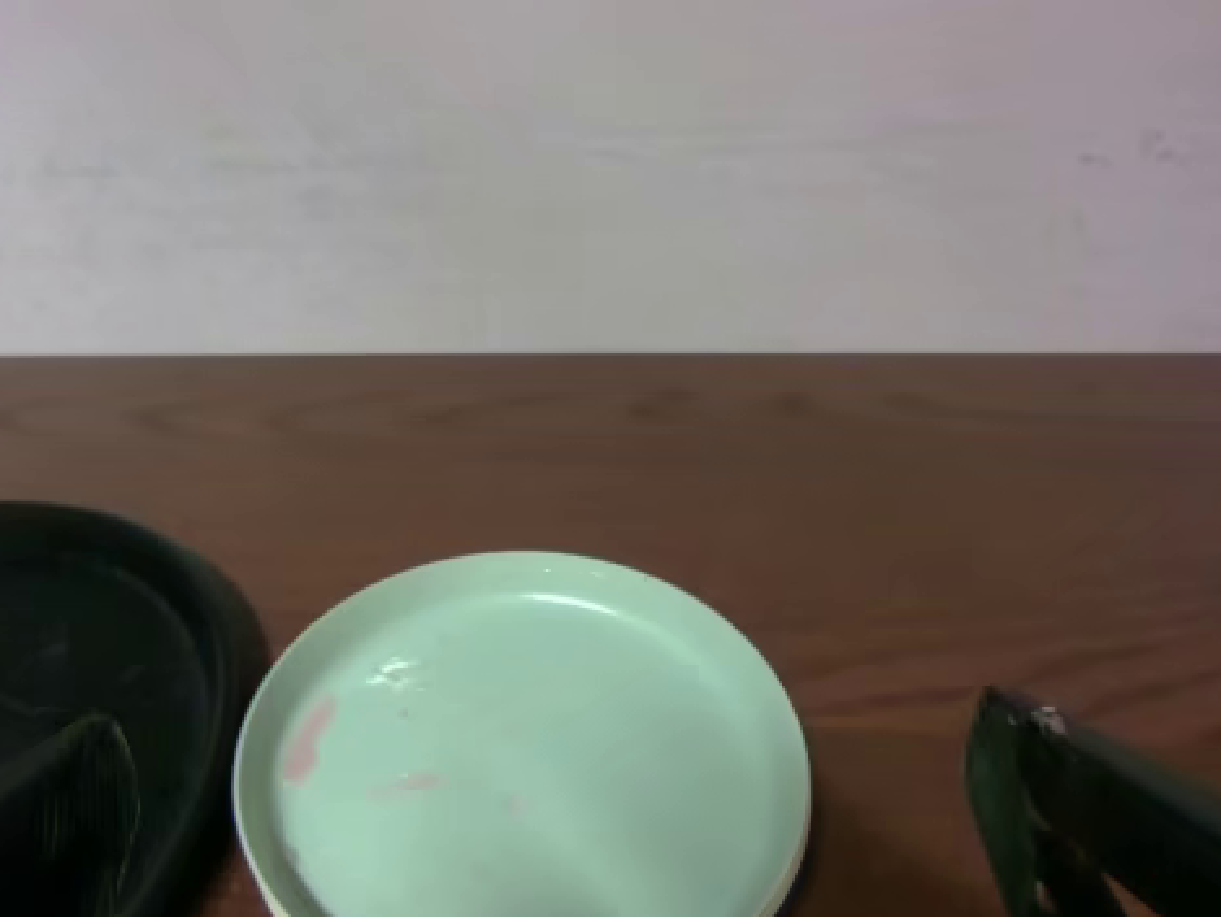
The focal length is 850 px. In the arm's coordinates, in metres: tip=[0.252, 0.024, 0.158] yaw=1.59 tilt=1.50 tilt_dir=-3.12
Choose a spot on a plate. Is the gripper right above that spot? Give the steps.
Plate: pixel (520, 754)
Going straight down, the gripper lands: below the picture
Error right in the picture ≈ -0.010 m
Error up in the picture ≈ 0.143 m
Picture right, in the arm's axes = (cos(yaw), sin(yaw)) = (cos(1.59), sin(1.59)) = (-0.019, 1.000)
Picture up, in the arm's axes = (-sin(yaw), cos(yaw)) = (-1.000, -0.019)
Move = error right × picture right + error up × picture up = -0.010 × (-0.019, 1.000) + 0.143 × (-1.000, -0.019) = (-0.143, -0.013) m
Target = tip + move = (0.252, 0.024) + (-0.143, -0.013) = (0.109, 0.011) m
Distance to move = √((-0.143)² + (-0.013)²) = 0.144 m
Lined up (within 0.02 m)? 0.144 ≥ 0.02, so no
